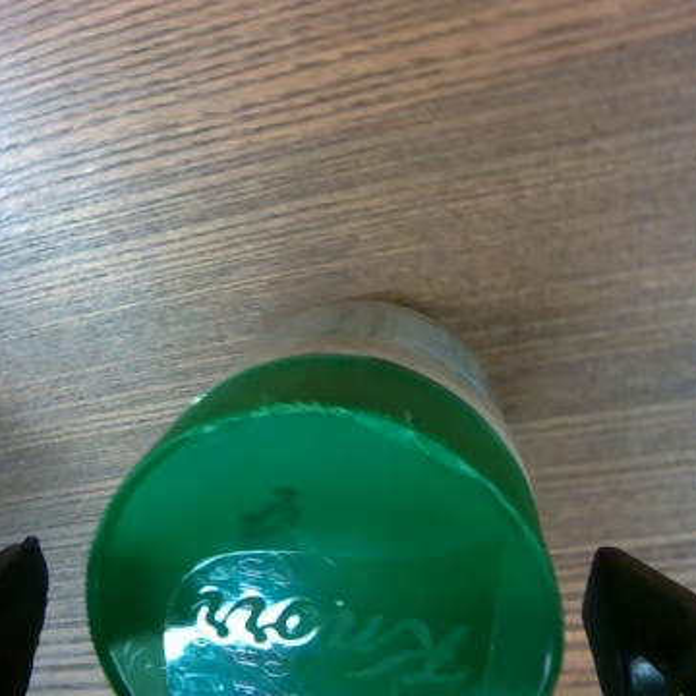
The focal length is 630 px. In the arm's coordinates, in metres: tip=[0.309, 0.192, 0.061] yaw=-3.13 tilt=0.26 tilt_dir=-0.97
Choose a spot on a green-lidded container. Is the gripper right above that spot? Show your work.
Green-lidded container: at (318, 557)
Going straight down, the gripper lands at: (313, 577)
Gap right in the picture ≈ 0.003 m
Gap up in the picture ≈ 0.012 m
Picture right, in the arm's axes = (cos(yaw), sin(yaw)) = (cos(-3.13), sin(-3.13)) = (-1.000, -0.012)
Picture up, in the arm's axes = (-sin(yaw), cos(yaw)) = (0.012, -1.000)
Move = gap right * picture right + gap up * picture up = 0.003 * (-1.000, -0.012) + 0.012 * (0.012, -1.000) = (-0.003, -0.012) m
Target = tip + move = (0.309, 0.192) + (-0.003, -0.012) = (0.306, 0.180) m
Length of the move = sqrt((-0.003)^2 + (-0.012)^2) = 0.012 m
Lined up (within 0.02 m)? 0.012 < 0.02, so yes
